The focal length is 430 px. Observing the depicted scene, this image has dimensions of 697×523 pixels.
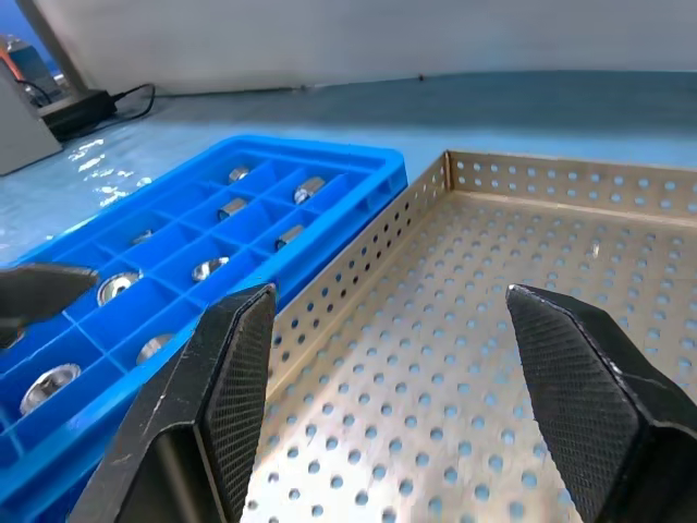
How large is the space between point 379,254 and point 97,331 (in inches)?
7.92

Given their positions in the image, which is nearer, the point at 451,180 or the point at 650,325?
the point at 650,325

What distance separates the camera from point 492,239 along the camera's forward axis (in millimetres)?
312

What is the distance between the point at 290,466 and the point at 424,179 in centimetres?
23.3

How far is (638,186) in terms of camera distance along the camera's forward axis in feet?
0.951

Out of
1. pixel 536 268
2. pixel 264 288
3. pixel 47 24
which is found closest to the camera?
pixel 264 288

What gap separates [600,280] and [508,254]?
59 mm

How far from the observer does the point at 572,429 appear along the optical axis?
0.246ft

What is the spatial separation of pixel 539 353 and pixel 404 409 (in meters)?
0.144

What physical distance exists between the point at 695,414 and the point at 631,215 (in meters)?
0.288

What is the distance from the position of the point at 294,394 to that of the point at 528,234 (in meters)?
0.197

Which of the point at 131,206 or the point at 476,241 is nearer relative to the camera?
the point at 476,241

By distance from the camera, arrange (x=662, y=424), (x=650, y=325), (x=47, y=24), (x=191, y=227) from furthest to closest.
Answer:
1. (x=47, y=24)
2. (x=191, y=227)
3. (x=650, y=325)
4. (x=662, y=424)

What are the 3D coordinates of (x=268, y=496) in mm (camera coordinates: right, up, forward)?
(-35, -110, 203)

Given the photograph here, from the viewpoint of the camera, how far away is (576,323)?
0.076m

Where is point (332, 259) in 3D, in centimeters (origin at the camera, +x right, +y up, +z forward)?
(-0.6, 0.2, 28.6)

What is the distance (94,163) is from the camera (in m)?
0.733

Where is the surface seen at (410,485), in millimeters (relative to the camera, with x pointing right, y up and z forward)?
(31, -100, 192)

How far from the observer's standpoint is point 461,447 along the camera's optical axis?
0.200m

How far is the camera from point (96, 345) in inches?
10.40

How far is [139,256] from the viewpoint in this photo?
0.358m

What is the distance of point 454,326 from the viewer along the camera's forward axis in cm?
25.6

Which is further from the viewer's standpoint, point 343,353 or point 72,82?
point 72,82
